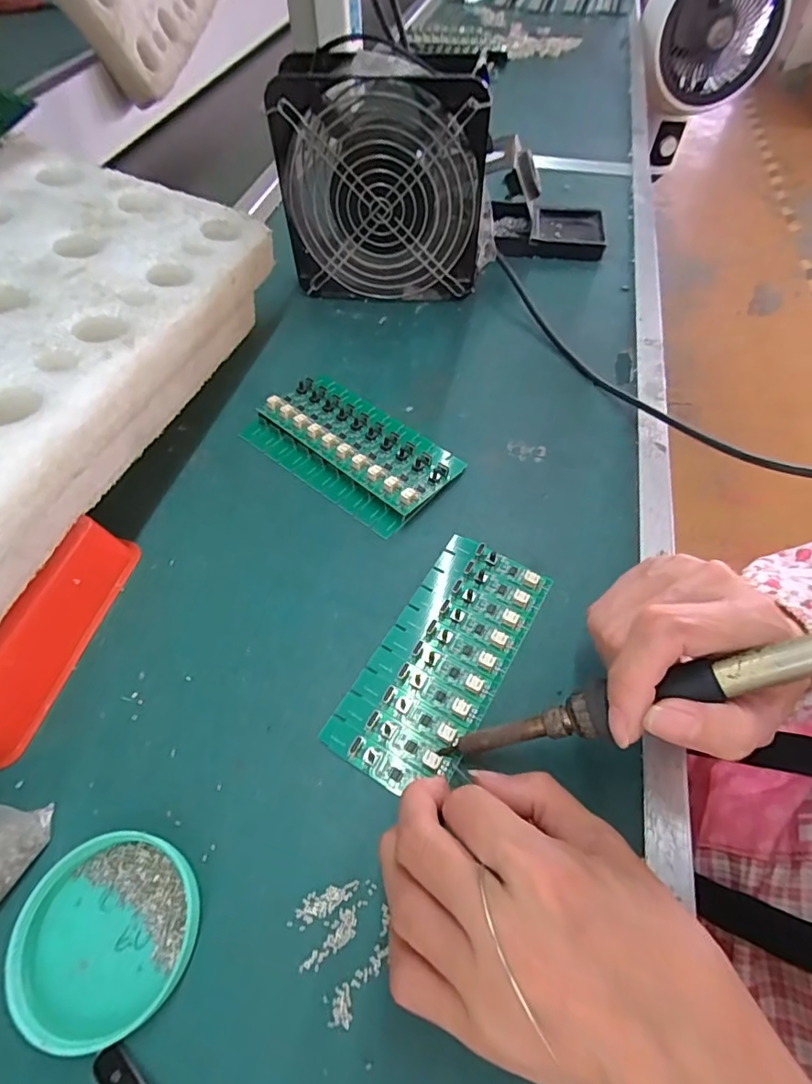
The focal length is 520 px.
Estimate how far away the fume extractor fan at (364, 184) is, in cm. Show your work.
Edges: (377, 39), (377, 299)
Real span ≈ 20.5 cm
Span in the image = 299 − 39 = 260 px
Distance = focal length × real span ÷ span in the image = 520 × 20.5 ÷ 260 = 41.0 cm
